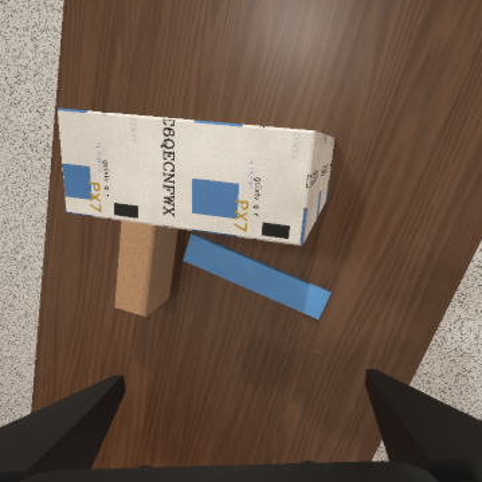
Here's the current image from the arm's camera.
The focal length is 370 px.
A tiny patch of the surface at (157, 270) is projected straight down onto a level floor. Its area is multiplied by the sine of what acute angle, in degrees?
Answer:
~1 deg.
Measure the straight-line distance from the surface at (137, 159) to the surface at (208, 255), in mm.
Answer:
~130 millimetres.
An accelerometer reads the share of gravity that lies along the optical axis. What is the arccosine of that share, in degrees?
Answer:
~22 deg.
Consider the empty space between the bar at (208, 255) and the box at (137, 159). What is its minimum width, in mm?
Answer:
~33 millimetres.
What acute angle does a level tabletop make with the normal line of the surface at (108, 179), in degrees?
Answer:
~90 deg.
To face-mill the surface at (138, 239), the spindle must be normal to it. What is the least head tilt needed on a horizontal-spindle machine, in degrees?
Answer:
~90 deg.
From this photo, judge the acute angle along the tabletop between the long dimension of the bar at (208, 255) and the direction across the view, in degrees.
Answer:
~19 deg.
